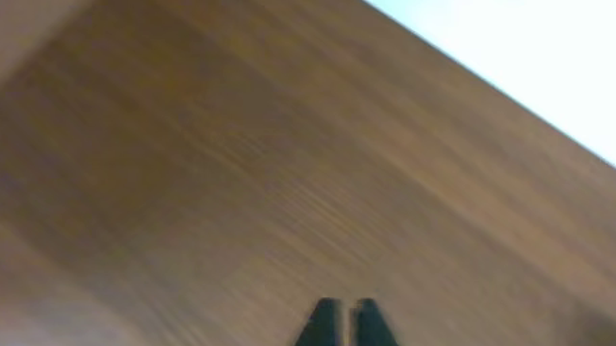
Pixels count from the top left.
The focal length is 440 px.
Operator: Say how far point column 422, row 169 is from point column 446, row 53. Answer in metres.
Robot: 0.145 m
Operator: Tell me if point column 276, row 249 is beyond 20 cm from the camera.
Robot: yep
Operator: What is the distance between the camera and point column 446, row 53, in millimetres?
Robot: 494 mm
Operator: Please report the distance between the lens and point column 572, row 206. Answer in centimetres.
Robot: 44.5 cm
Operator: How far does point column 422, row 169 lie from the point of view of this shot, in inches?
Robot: 18.1 in
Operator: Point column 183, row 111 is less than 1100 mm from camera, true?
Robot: yep
